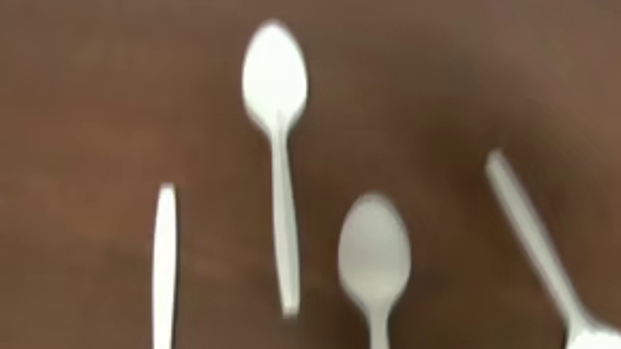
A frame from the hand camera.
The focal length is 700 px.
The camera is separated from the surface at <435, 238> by 0.37 m.
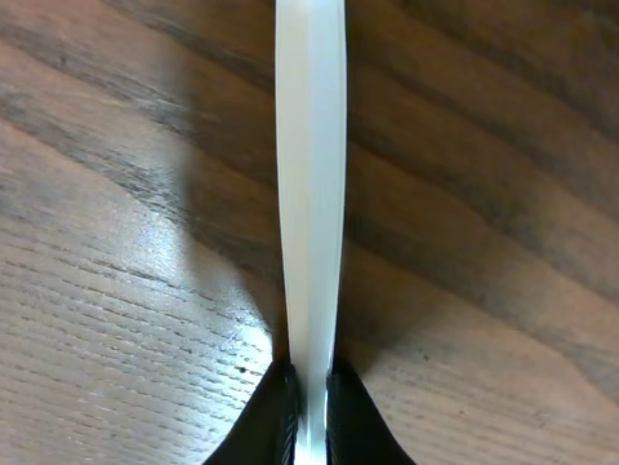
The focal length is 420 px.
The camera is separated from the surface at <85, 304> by 0.09 m.
